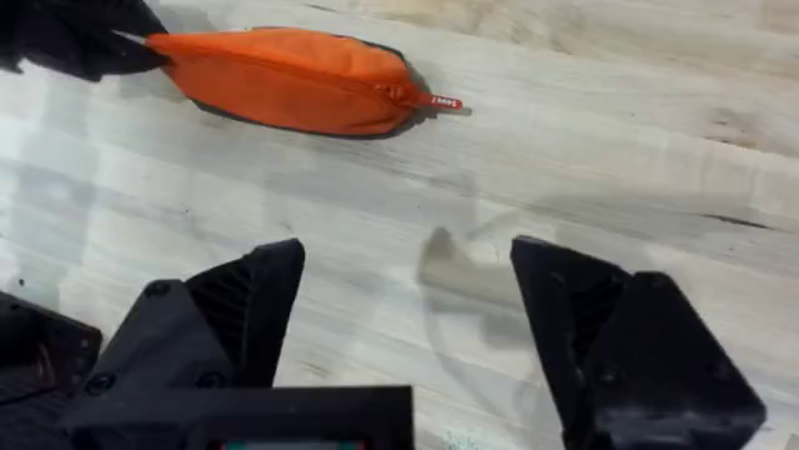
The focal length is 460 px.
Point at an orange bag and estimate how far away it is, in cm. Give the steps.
Position in the image: (292, 79)
Edges: (170, 59), (461, 104)
Apparent size = sqrt((461 - 170)^2 + (104 - 59)^2) = 294 px
Physical size: about 24.6 cm
Depth = focal length * physical size / apparent size = 460 * 24.6 / 294 = 38.5 cm
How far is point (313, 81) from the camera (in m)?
0.348
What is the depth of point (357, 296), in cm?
43.2
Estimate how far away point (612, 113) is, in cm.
38.0
